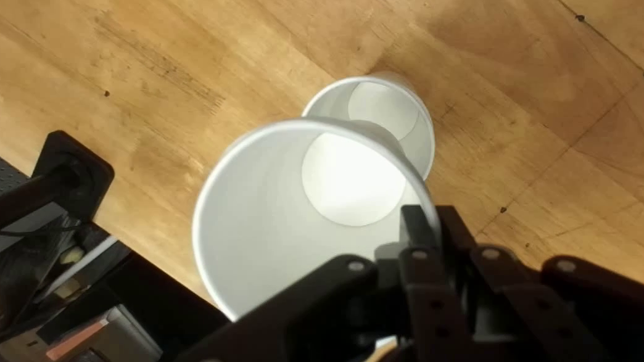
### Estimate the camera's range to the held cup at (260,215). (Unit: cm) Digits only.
22.0

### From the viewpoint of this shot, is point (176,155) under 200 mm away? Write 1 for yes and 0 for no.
0

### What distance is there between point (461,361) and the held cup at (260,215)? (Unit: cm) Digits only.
15.2

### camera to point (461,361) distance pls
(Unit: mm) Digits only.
78

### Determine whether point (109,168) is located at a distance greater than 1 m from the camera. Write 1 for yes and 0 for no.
0

